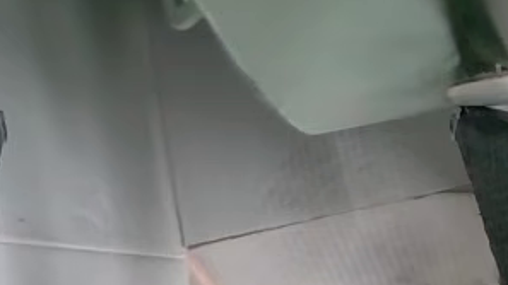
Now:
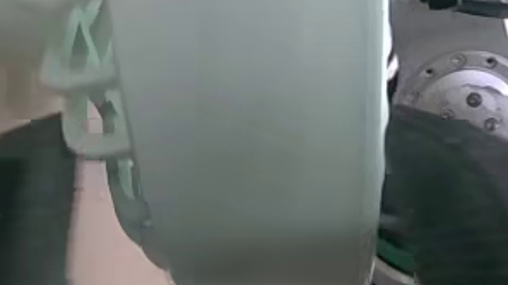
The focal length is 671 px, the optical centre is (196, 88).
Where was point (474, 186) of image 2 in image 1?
on the gripper
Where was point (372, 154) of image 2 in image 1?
moved
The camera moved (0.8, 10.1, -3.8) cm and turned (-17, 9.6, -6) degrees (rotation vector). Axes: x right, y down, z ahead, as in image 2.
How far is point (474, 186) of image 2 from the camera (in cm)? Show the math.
In image 1: it moves with the camera, so can't triangulate
Estimated depth ≈ 7.6 cm
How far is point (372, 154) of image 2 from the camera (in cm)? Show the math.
In image 1: it moved, so can't triangulate
Estimated depth ≈ 7.0 cm
